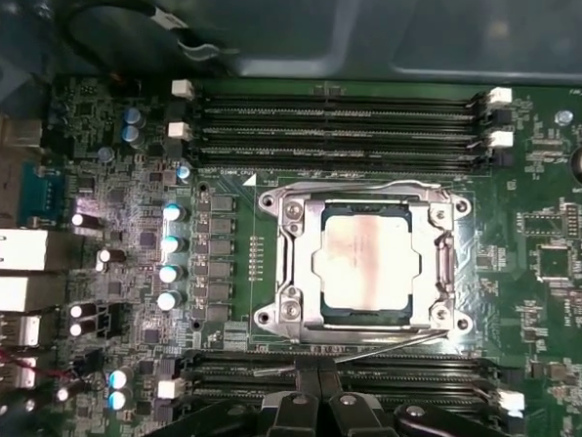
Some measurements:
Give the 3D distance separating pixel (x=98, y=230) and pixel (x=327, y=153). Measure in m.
0.118
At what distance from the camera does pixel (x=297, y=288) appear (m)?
0.180
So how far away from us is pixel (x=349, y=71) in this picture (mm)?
190
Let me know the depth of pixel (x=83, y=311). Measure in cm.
17.5
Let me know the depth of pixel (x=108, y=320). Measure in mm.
178
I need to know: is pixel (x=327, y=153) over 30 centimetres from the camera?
No.
